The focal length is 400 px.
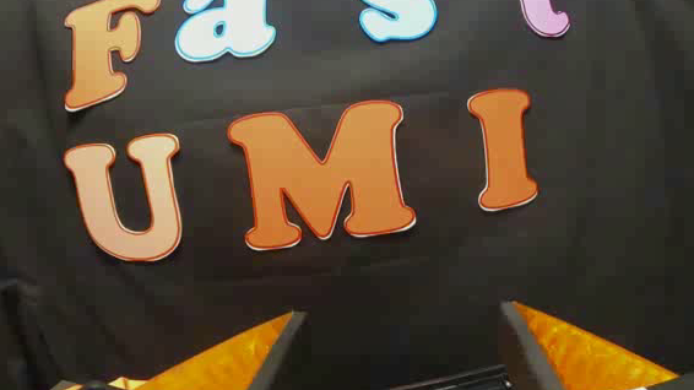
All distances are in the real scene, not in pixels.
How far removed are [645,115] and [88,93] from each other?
1.545 meters

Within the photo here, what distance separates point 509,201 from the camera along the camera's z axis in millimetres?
895

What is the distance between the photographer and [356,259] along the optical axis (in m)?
0.863

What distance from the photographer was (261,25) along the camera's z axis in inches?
31.34

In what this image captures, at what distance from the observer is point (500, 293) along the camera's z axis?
2.991 ft

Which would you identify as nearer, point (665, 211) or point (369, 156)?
point (369, 156)

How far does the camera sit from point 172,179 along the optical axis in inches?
31.66

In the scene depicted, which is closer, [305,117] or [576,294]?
[305,117]

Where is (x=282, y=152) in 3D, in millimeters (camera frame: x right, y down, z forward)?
(-137, -99, 823)

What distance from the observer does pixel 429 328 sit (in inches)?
35.17

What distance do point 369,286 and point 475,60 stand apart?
2.151 feet

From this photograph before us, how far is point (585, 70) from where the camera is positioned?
89.8 cm

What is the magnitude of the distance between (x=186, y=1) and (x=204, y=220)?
578 mm

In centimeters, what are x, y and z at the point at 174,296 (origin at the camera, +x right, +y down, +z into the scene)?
(-40.5, 27.8, 83.0)

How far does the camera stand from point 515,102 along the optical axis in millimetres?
877

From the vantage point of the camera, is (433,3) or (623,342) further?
(623,342)

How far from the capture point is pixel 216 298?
839 millimetres

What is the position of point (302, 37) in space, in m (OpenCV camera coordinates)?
(-0.108, -0.395, 0.808)

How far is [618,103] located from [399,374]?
41.37 inches

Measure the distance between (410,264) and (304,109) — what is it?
1.494 feet

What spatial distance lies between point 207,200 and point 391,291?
46.5cm
